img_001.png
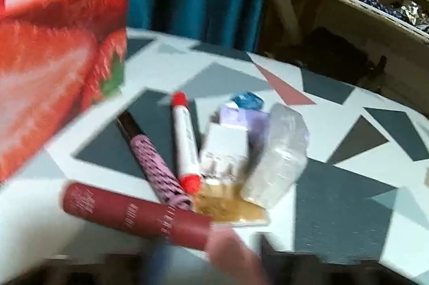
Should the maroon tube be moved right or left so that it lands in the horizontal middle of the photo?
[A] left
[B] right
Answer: [B]
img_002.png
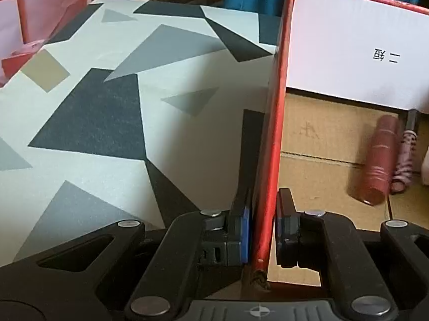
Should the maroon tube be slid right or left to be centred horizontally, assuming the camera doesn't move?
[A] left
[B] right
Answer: [A]
